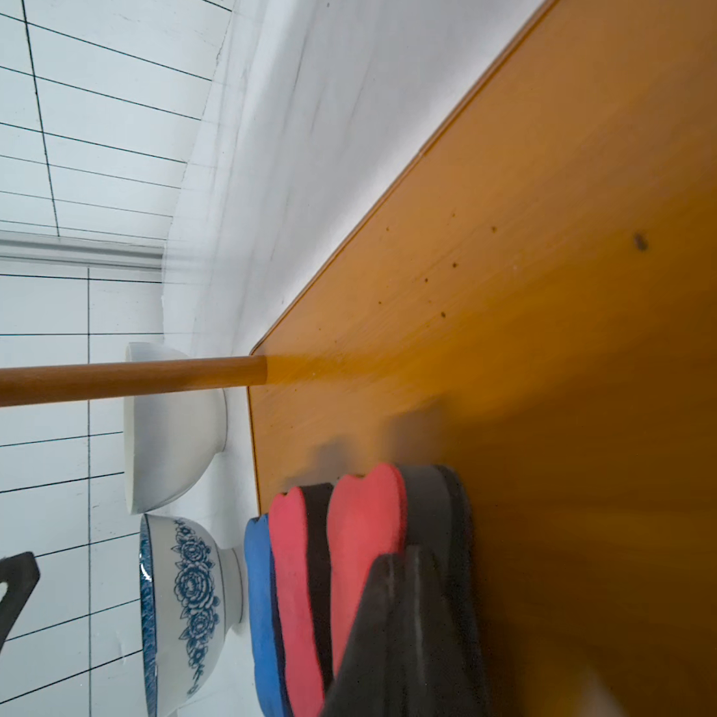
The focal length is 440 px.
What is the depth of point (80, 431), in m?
0.631
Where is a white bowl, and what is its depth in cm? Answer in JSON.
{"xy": [175, 426], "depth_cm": 30.6}
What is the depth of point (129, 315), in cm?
70.5
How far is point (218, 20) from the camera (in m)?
0.369
